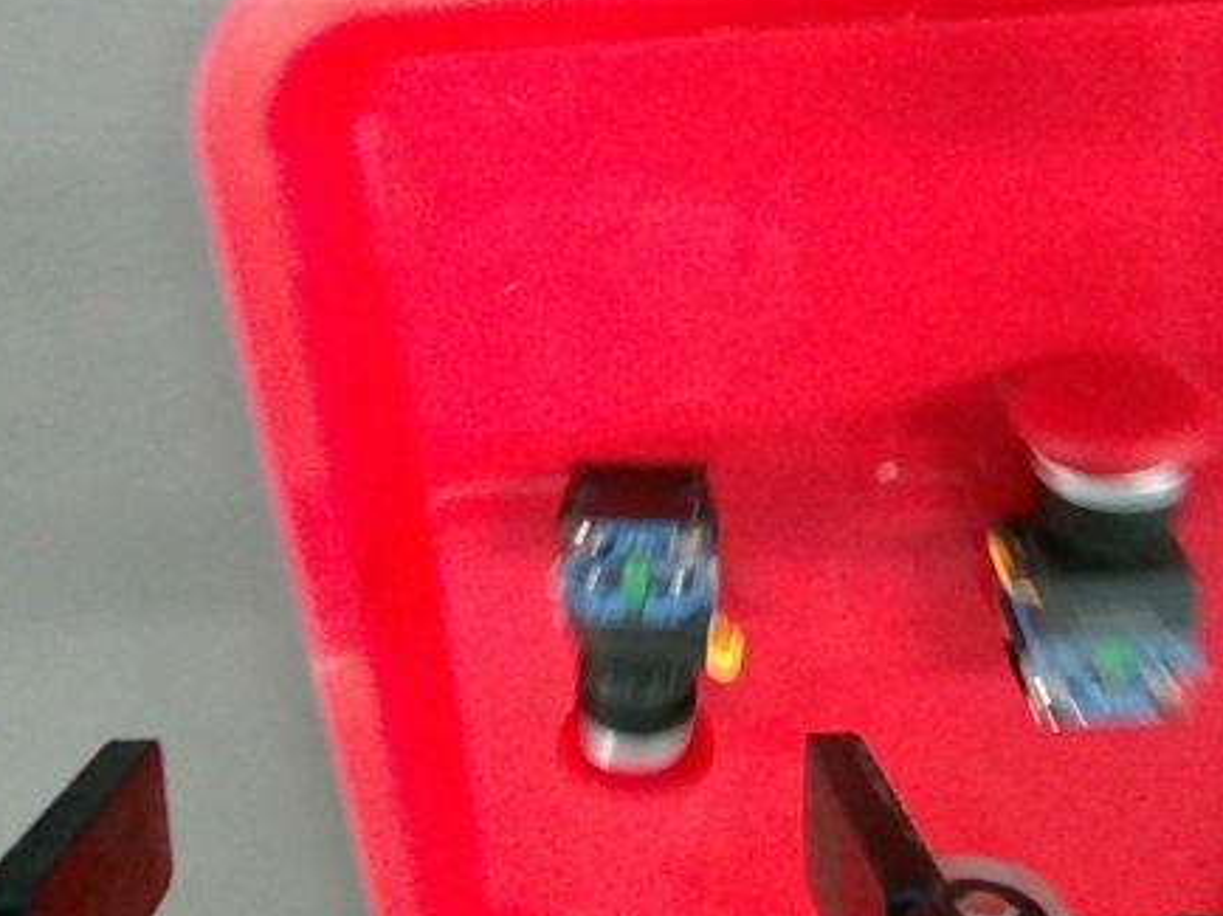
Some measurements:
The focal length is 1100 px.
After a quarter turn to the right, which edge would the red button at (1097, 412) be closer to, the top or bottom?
Bottom
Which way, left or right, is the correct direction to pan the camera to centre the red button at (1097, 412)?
Right
